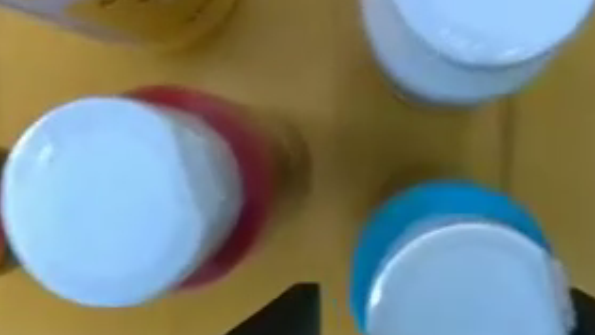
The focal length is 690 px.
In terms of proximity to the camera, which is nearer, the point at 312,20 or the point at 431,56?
the point at 431,56

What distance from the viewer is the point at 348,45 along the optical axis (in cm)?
18.4

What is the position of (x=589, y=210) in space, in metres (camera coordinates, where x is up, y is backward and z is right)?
(-0.011, -0.178, 0.079)

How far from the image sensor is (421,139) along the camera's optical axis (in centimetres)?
18.3

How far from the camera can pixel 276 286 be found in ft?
0.624

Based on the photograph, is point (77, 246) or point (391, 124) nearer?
point (77, 246)

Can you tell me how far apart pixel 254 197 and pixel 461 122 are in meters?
0.086

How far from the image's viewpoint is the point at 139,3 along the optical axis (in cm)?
13.6

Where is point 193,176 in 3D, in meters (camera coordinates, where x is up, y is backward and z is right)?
(-0.001, -0.091, -0.013)

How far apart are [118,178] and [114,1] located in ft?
0.166

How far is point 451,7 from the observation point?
8.2cm

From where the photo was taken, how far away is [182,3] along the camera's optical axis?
15.2cm

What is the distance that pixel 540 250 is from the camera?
0.274 ft

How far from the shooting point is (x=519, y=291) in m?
0.082

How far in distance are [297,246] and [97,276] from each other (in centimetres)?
10.3

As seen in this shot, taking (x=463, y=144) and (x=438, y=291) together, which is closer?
(x=438, y=291)

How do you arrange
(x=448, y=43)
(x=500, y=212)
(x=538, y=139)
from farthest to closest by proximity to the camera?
(x=538, y=139) → (x=500, y=212) → (x=448, y=43)

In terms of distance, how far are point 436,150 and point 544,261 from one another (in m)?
0.100

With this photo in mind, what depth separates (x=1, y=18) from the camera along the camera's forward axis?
196 millimetres

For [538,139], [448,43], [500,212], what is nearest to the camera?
[448,43]

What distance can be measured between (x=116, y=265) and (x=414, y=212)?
49 millimetres

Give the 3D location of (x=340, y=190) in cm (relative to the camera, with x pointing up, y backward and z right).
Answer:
(-0.6, -18.6, 1.2)

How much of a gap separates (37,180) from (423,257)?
4.9 cm
